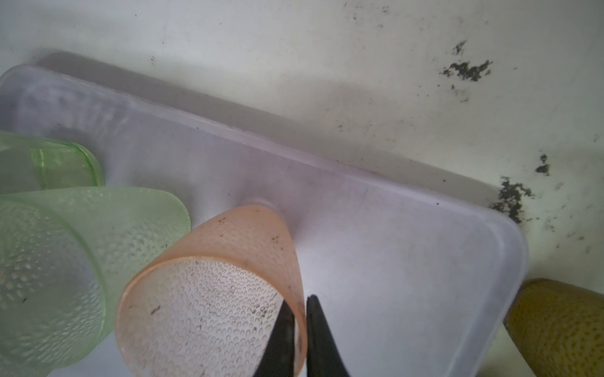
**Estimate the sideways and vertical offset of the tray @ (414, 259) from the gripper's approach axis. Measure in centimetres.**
right: 8.2, down: 2.5

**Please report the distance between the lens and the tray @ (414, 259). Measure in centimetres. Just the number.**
15.1

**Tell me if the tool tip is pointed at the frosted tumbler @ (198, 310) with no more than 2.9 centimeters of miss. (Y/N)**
N

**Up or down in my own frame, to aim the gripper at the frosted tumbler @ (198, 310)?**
down

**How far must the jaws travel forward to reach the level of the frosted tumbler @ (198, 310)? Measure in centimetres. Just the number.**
1.3

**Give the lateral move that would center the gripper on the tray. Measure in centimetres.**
right: 8.2

